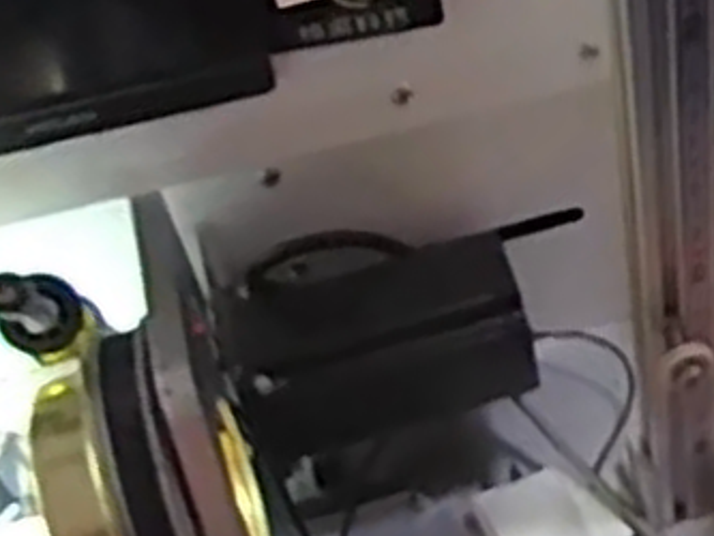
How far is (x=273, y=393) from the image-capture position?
538 mm

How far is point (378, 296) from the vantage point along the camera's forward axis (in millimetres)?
557

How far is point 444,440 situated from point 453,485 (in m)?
0.022

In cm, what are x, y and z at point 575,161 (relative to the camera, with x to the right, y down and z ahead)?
(9.5, -4.7, 59.0)

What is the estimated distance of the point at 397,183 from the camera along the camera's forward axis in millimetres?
586

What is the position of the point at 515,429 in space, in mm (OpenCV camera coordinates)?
(73, 75, 621)

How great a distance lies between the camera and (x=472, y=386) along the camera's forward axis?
56.0cm

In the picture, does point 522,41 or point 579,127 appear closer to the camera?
point 522,41

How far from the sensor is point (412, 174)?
585mm

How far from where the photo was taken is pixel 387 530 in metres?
0.598

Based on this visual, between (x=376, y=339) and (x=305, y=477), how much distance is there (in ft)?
0.330

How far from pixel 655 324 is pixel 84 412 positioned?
0.642ft

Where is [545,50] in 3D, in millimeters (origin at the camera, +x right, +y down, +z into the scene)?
(69, -80, 499)

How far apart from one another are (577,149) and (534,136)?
0.069 ft

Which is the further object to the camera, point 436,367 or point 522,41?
point 436,367

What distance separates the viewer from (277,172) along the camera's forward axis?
573 millimetres

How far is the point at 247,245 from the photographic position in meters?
0.587

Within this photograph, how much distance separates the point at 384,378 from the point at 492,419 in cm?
9.5

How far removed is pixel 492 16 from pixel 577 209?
0.470 feet

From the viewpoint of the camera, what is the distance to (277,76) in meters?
0.484
